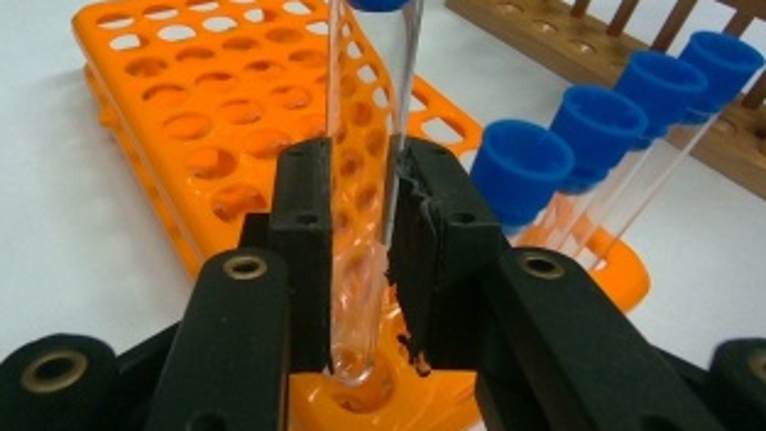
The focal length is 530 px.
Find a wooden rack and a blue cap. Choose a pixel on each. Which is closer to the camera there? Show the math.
Wooden rack: pixel (762, 148), depth ~ 27.9 cm
Blue cap: pixel (600, 121), depth ~ 10.9 cm
Depths: 10.9 < 27.9
Answer: blue cap
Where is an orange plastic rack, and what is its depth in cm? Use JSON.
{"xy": [209, 62], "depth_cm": 24.0}
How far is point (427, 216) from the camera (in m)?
0.079
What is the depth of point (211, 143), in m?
0.196
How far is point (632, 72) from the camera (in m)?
0.118
